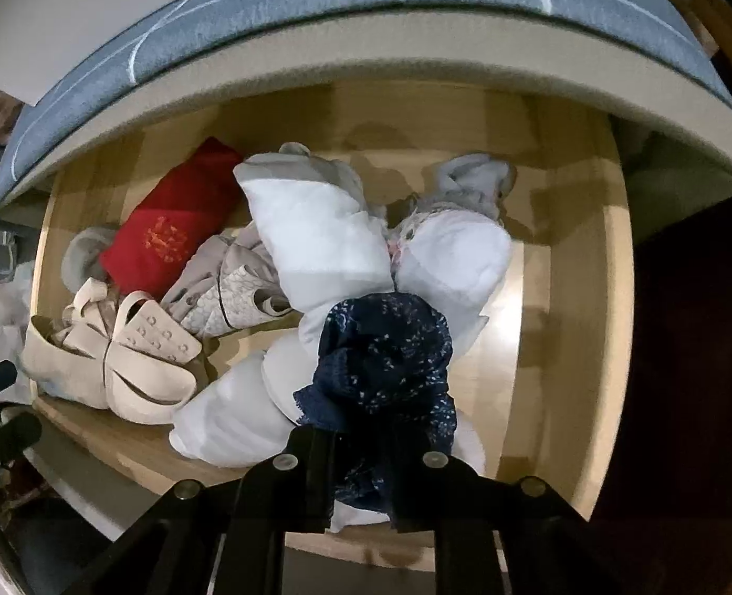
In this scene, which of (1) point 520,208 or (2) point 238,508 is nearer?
(2) point 238,508

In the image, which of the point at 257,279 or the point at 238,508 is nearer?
the point at 238,508

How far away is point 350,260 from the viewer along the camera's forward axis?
0.13 metres

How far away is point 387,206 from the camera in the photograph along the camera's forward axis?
0.621ft

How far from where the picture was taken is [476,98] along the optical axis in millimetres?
183

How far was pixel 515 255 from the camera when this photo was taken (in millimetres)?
174

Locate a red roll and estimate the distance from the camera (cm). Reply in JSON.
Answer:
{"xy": [173, 222], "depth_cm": 16.7}

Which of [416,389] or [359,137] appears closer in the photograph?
[416,389]

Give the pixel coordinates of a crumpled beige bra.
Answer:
(146, 364)

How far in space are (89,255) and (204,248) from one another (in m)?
0.12

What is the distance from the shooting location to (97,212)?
0.23 meters

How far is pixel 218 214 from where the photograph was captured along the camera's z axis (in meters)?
0.18

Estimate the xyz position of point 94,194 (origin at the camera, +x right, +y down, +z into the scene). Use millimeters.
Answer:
(-266, -109, 224)

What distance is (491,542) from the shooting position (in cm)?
4.5

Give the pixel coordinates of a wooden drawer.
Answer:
[614,274]

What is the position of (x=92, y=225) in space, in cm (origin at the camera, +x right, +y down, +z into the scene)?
(-26.8, -7.7, 22.9)

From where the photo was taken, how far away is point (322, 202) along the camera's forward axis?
13.3 centimetres

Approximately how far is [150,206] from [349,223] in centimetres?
13.9

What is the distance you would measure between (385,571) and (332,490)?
98mm

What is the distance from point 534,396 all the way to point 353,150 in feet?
0.62
